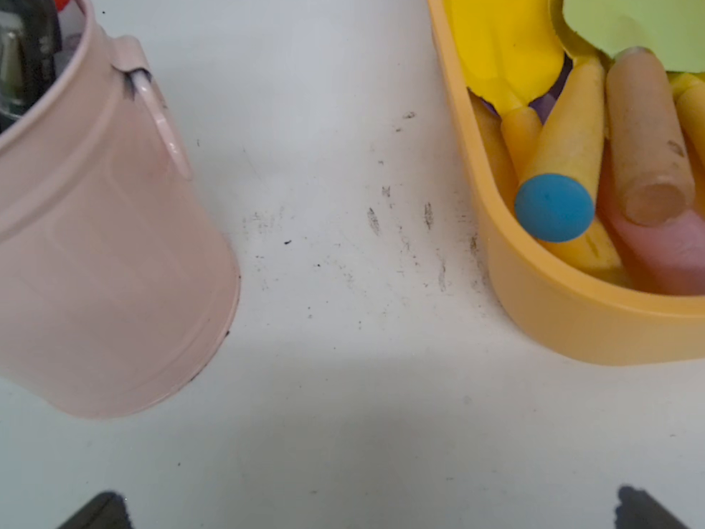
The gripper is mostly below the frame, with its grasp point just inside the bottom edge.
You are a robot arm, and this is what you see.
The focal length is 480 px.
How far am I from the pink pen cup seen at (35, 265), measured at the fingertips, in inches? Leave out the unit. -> 4.1
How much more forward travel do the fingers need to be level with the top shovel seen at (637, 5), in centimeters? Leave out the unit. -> 19.4
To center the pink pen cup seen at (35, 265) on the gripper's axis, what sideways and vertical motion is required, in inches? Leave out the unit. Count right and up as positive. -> [-3.5, 1.1]
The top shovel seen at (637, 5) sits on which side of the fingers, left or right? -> right
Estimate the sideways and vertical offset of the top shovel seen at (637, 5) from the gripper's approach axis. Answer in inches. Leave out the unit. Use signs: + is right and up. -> [4.9, 3.1]
